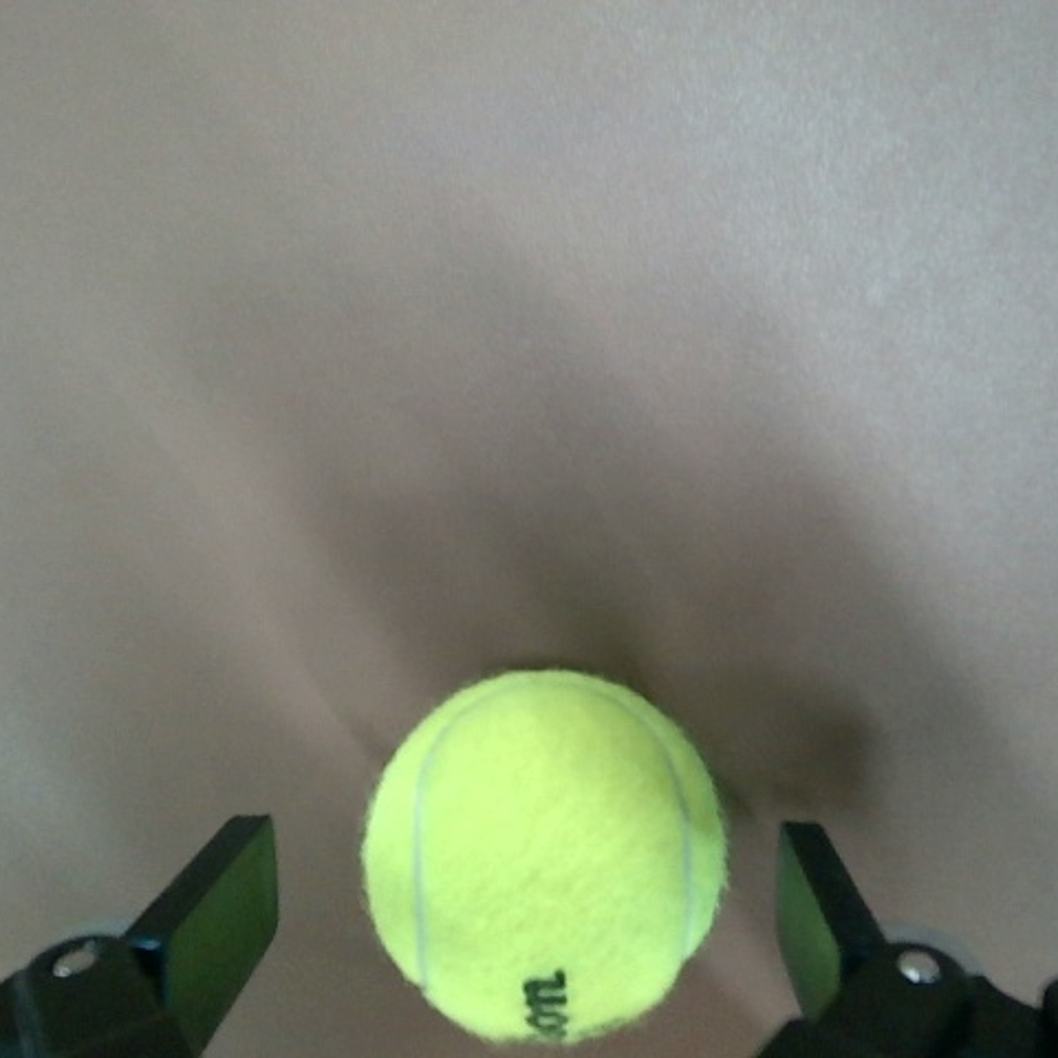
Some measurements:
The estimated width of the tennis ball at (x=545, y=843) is 63 mm.
